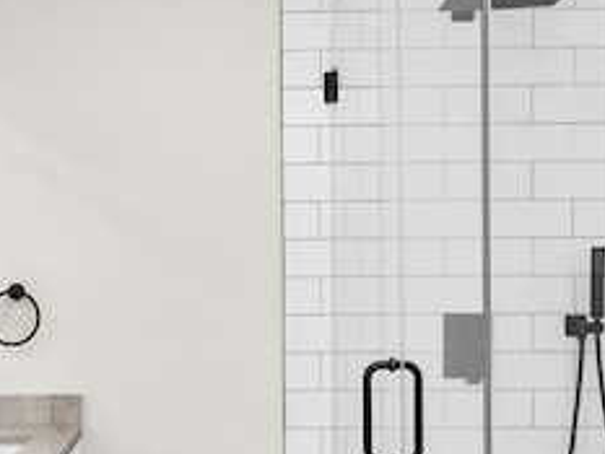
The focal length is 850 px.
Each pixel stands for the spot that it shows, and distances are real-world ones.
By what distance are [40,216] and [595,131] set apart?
1839 mm

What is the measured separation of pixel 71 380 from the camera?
8.65ft

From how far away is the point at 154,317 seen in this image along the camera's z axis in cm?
270

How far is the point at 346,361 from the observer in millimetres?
2489

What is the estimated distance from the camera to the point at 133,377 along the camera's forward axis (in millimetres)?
2670

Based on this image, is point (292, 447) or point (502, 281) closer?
point (502, 281)

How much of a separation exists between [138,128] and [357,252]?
886 millimetres

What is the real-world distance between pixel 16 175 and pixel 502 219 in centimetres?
180

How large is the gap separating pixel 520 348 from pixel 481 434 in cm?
16

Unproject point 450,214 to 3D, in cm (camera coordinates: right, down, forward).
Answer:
(25, -2, 152)

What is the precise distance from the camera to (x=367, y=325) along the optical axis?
217 cm

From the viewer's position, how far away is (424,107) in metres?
1.64

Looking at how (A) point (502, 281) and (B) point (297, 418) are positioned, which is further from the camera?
(B) point (297, 418)

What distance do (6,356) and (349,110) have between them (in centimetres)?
132

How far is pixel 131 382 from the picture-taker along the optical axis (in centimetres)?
267

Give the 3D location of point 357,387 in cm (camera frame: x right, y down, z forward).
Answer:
(14, 44, 231)

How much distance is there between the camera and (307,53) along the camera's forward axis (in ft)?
9.26

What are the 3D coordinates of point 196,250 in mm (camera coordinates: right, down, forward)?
(-353, 78, 2730)

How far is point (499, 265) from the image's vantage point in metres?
1.37

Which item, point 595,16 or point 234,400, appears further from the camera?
point 234,400

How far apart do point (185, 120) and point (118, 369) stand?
0.84m
